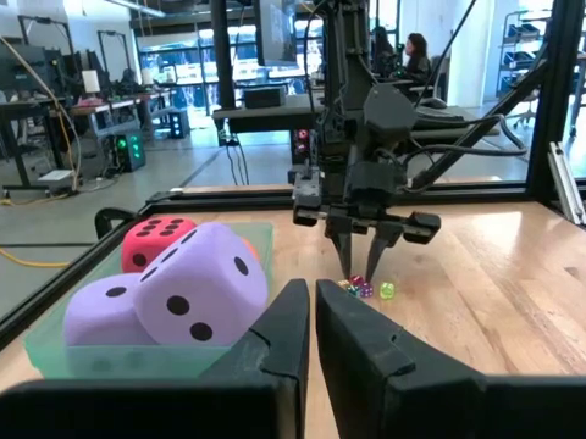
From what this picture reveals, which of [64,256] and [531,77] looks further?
[64,256]

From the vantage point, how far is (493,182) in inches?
31.29

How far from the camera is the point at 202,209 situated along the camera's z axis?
770 millimetres

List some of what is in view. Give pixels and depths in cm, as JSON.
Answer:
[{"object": "large soft cubes", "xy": [199, 293], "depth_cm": 30.3}, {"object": "green tray", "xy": [62, 354], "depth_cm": 29.9}]

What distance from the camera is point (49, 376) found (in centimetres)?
30.9

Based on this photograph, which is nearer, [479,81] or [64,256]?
[64,256]

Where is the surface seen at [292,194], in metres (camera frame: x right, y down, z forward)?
(-0.003, -0.050, 0.794)

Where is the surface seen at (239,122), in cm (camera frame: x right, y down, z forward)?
(-16.0, -28.9, 117.3)

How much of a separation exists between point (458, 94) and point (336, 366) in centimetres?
548.2

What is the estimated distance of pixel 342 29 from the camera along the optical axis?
0.560 meters

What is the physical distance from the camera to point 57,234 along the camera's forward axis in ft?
9.230

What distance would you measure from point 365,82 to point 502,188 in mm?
378

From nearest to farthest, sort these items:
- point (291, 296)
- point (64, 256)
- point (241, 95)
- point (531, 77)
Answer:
point (291, 296)
point (531, 77)
point (241, 95)
point (64, 256)

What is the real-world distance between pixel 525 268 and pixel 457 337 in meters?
0.183

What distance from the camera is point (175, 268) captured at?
0.991 feet

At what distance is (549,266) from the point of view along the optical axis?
51.1cm

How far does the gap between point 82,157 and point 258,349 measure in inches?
182.15

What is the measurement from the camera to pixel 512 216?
673mm
